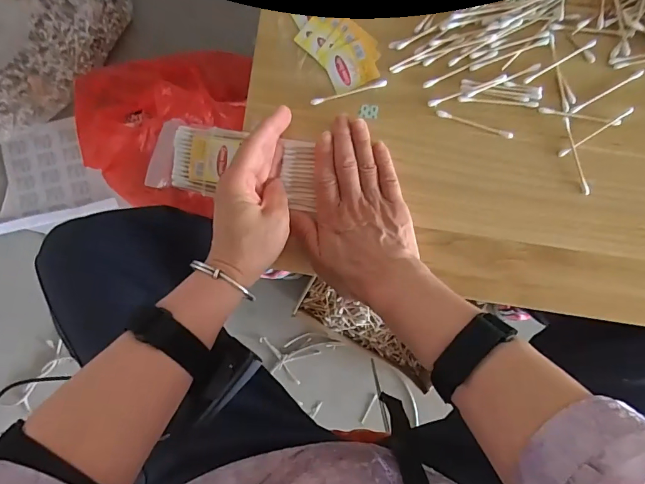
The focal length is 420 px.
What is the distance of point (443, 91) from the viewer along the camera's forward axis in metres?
0.383

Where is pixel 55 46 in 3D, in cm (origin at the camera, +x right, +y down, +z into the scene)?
(-52.7, -38.7, 82.0)

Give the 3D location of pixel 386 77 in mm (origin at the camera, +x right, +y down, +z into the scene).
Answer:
(59, -153, 387)

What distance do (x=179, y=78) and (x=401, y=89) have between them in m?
0.532

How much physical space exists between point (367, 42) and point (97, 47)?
0.721m

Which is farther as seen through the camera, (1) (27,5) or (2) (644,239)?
(1) (27,5)

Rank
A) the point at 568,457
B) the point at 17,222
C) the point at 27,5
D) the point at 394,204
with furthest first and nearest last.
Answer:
the point at 17,222 → the point at 27,5 → the point at 394,204 → the point at 568,457

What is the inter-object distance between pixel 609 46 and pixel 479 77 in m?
0.117

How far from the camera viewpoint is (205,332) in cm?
32.3

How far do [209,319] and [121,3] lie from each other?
2.763ft

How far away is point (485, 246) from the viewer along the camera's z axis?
0.384 meters

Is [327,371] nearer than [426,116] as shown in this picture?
No

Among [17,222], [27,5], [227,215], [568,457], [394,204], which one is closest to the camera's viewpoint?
[568,457]

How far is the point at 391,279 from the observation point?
336 millimetres

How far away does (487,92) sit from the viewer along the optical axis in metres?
0.378

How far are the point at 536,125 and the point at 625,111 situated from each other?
7.5 centimetres

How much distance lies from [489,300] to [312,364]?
638 mm

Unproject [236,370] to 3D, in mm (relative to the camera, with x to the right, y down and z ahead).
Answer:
(-68, 102, 329)

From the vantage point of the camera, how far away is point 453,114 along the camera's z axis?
383mm

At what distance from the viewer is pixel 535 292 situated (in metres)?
0.386

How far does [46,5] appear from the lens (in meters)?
0.792

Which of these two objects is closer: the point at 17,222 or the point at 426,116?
the point at 426,116

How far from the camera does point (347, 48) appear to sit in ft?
1.273
